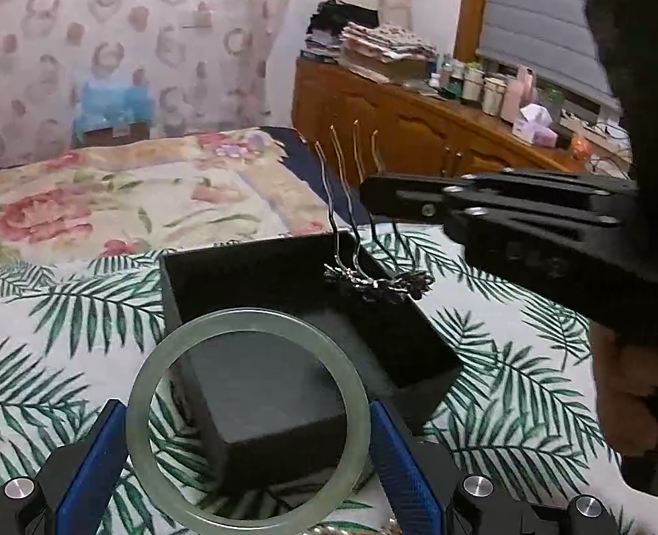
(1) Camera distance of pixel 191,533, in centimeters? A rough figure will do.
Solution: 15 cm
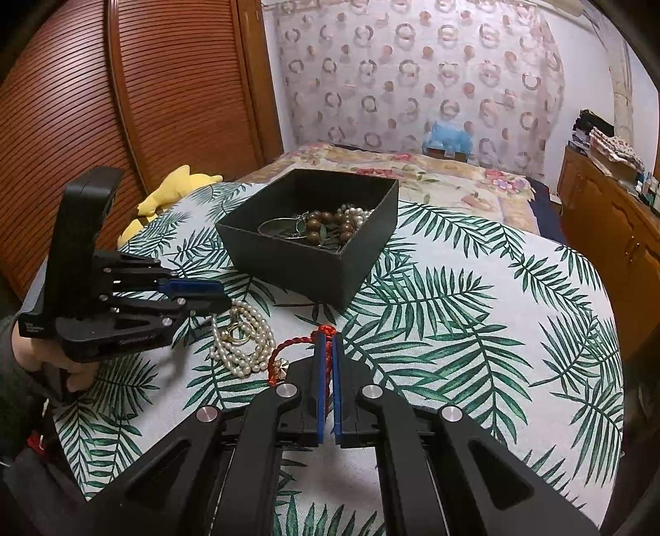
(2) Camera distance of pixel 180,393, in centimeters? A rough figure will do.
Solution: 16 cm
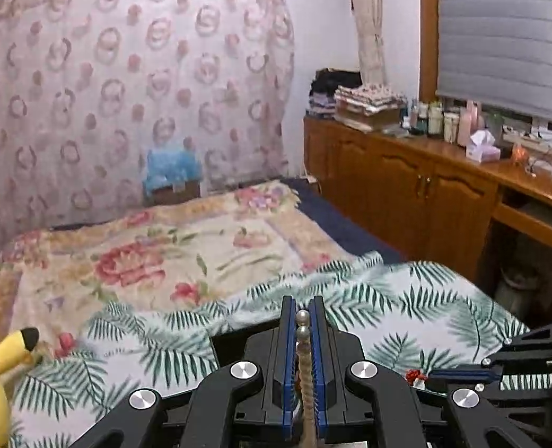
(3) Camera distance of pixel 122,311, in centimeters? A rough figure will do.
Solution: 74 cm
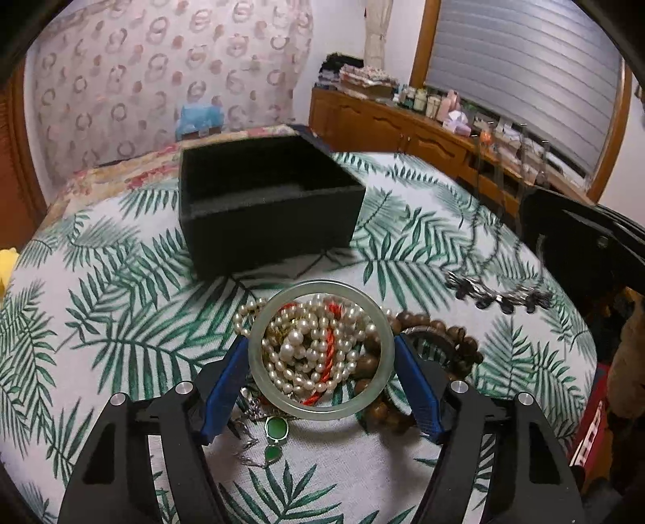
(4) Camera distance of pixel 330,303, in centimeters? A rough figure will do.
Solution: 14 cm
